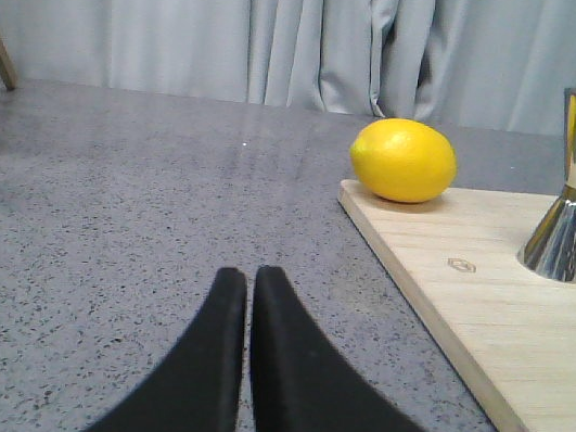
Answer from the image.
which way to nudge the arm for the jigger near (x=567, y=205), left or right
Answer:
Right.
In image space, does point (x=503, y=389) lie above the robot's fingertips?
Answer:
No.
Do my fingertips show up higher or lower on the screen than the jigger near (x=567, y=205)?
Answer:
Lower.
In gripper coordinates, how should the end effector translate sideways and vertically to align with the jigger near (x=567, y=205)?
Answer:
20.0 cm to the right / 7.7 cm down.
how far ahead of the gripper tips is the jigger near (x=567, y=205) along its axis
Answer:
20.4 cm.
